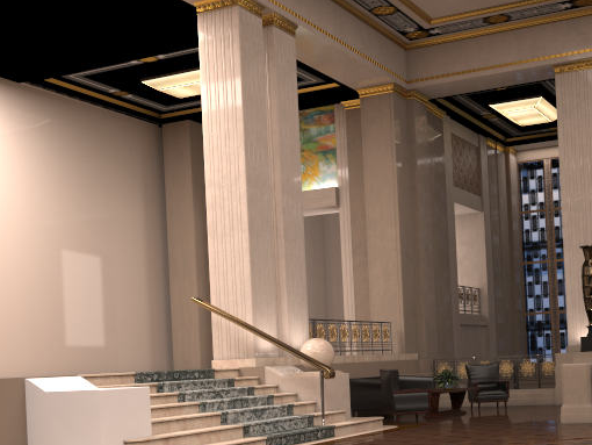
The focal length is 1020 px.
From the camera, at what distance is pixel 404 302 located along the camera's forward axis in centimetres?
1986

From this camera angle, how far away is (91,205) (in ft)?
68.0

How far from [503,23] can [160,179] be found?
8053 millimetres

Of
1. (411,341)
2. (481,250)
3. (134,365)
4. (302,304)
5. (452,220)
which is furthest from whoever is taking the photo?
(481,250)

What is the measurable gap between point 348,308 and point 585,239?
5029 mm

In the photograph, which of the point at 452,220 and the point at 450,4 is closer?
the point at 450,4

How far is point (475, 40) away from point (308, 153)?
419 centimetres

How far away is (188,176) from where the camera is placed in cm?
2244

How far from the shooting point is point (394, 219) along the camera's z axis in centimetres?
2005

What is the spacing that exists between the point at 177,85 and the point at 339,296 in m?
11.2

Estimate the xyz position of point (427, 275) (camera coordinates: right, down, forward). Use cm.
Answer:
(267, 108, 2066)

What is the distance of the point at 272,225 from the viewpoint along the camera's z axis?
15902mm

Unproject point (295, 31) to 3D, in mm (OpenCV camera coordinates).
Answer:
(2, -2996, 16845)

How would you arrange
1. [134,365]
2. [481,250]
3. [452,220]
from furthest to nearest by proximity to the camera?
[481,250] → [452,220] → [134,365]

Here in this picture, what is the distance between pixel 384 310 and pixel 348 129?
13.1 feet

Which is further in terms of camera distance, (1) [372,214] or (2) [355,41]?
(1) [372,214]

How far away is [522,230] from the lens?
27029 mm

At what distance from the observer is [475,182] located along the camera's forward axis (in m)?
24.7

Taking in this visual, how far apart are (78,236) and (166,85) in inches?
133

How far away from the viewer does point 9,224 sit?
1866 centimetres

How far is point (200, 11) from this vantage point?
1562 centimetres

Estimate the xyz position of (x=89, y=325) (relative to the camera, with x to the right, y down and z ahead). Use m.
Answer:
(-4.06, 2.04, 20.22)

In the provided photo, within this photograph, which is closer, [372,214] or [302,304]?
[302,304]
